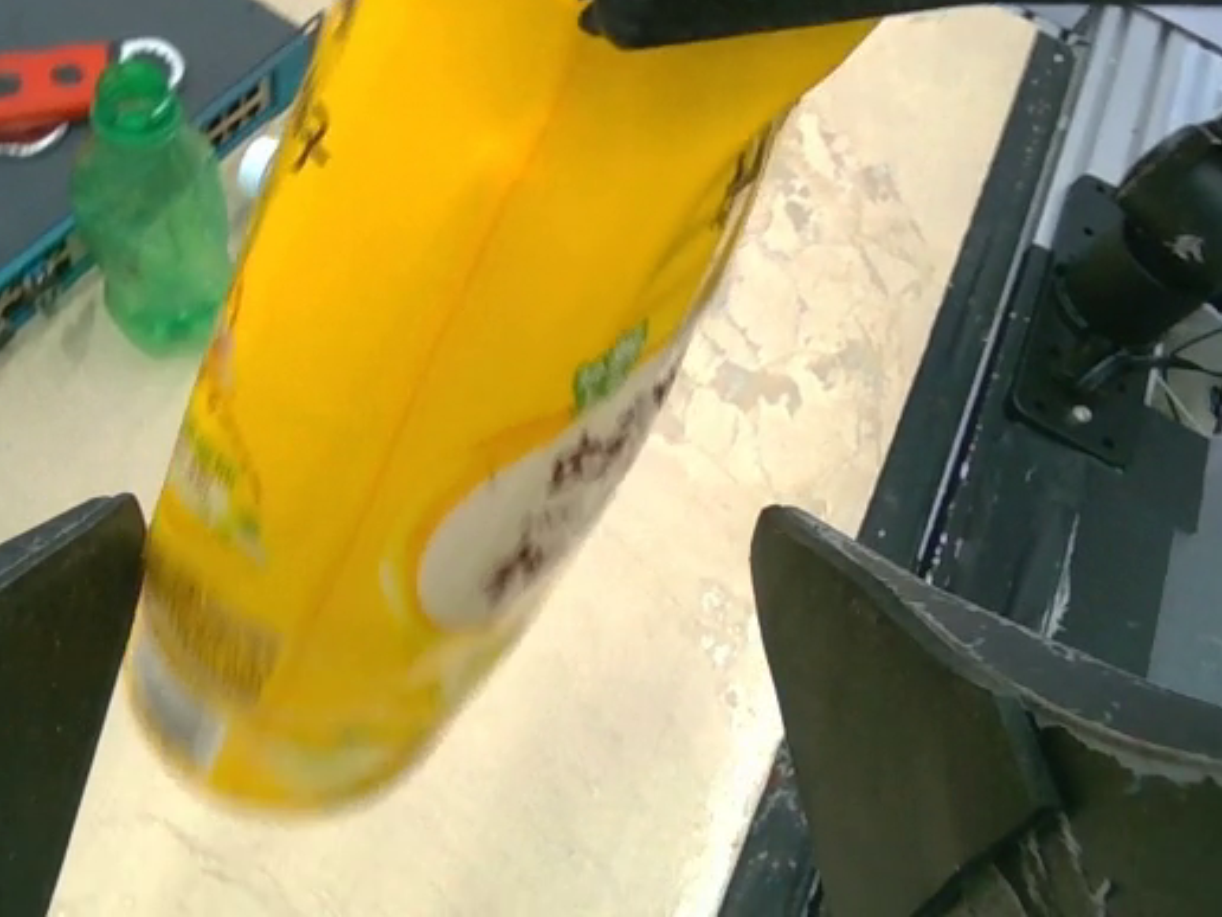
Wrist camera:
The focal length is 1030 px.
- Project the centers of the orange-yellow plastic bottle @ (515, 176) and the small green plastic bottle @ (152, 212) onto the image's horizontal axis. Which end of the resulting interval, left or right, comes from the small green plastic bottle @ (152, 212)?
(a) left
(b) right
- a
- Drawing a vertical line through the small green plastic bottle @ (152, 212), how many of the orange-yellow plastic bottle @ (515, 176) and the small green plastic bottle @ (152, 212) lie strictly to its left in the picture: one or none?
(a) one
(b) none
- b
